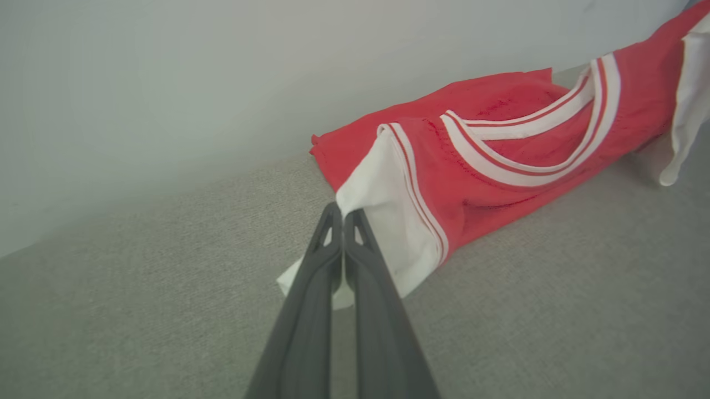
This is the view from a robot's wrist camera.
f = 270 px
Which is closer to where the photo was taken from, the pale wall near [222, 71] or the spot at pixel [539, 257]?

the spot at pixel [539, 257]

How far is the spot at pixel [94, 192] from where the picture was taken (centimetres)?

40.1 centimeters

What distance separates the spot at pixel [66, 238] from the camera (centimetres)?

24.0 centimeters

the depth at the spot at pixel [525, 379] (centimetres)?

14.2 centimeters

Please tell me the depth of the spot at pixel [557, 369] as seen from the camera. Use centimetres.

14.4 centimeters

Figure out the depth difference between the spot at pixel [280, 148] and the closer spot at pixel [125, 84]
Use centimetres.

14.5 centimeters

How far is the spot at pixel [280, 148] away from the spot at pixel [94, 192] (centimetres)?

29.2 centimeters

